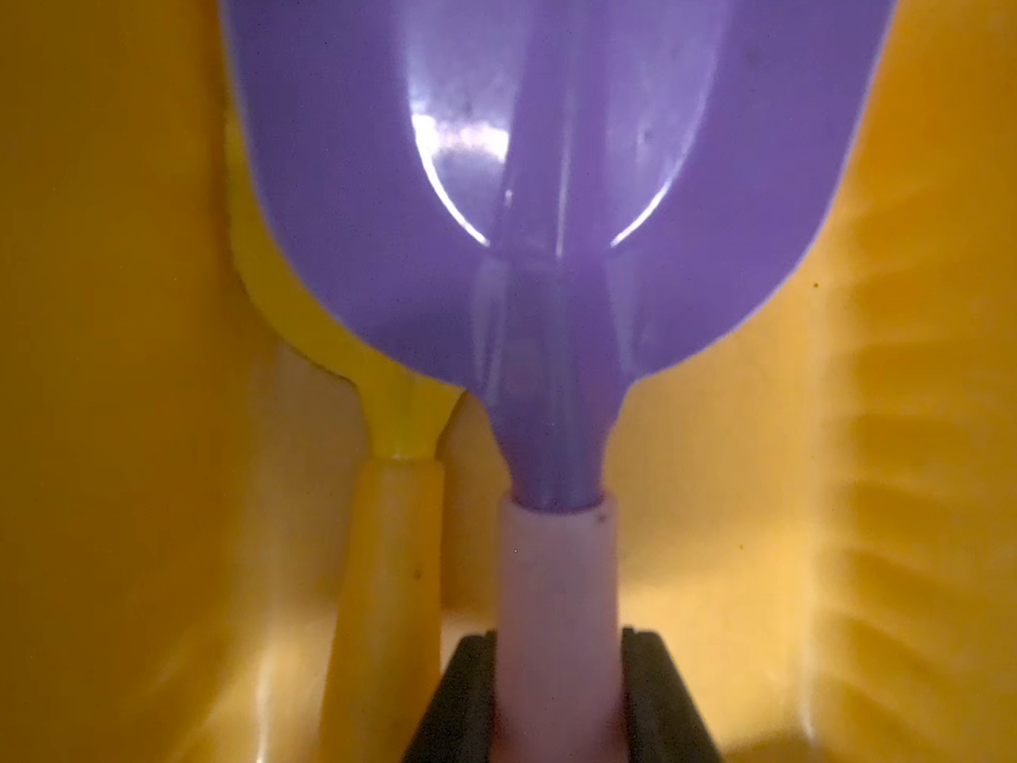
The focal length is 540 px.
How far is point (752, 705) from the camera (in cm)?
13.1
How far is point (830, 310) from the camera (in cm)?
13.3
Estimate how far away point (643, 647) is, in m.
0.09
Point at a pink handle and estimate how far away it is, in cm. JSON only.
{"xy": [561, 731], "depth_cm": 7.0}
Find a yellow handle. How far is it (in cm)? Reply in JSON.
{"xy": [386, 648], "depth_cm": 9.6}
